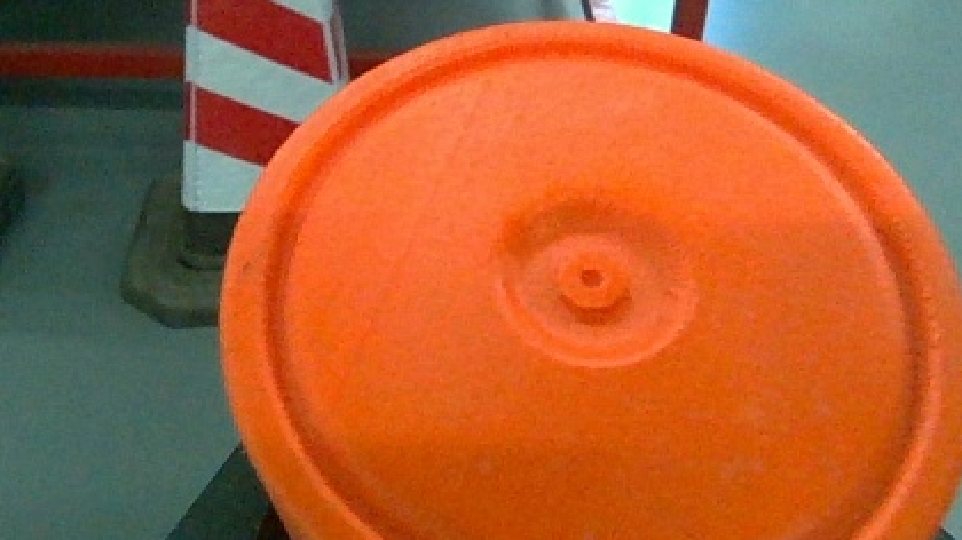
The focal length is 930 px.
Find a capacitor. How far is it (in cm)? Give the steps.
Location: (594, 337)
Opposite edges: (286, 525), (909, 190)
Span in the image = √((909 - 286)² + (525 - 190)²) = 707 px
Physical span ≈ 4.8 cm
Distance from the camera = focal length · physical span / span in the image = 930 · 4.8 / 707 = 6.3 cm
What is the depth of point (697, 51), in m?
0.067
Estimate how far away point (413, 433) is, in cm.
6.1
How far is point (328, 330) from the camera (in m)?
0.062
